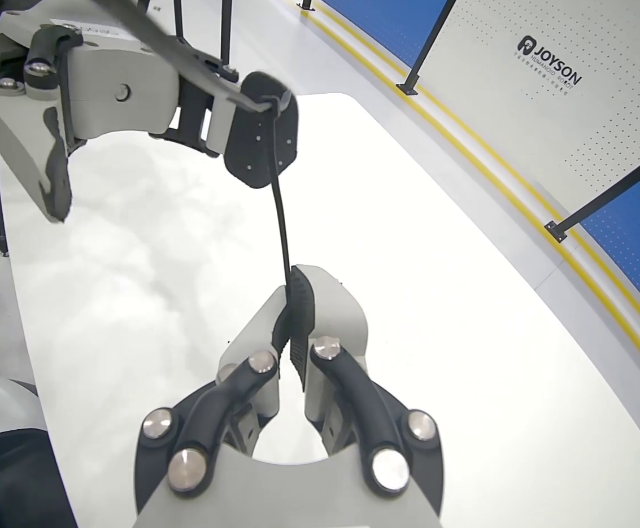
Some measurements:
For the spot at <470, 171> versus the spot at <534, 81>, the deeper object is the spot at <470, 171>.
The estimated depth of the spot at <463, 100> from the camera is 4.8 ft.
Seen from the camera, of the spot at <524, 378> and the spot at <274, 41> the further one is the spot at <274, 41>.
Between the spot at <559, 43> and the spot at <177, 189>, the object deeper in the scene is the spot at <559, 43>.
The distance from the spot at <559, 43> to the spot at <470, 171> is 2.1 ft.
